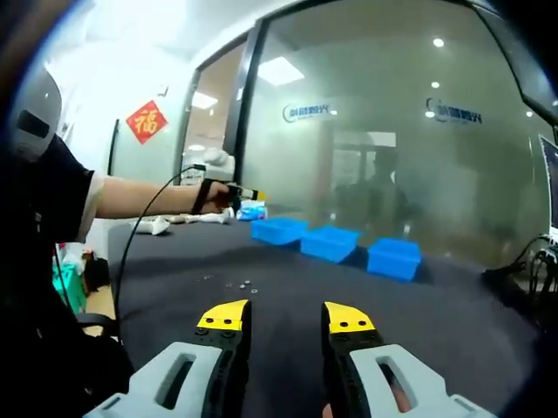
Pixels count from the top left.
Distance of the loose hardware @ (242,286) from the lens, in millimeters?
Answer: Maybe 277 mm.
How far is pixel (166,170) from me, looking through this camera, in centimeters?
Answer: 154.0 cm.
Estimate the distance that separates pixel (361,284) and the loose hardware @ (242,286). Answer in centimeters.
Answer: About 21.4 cm, straight-line.
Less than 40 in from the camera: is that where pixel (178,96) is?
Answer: no
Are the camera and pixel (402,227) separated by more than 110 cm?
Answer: no
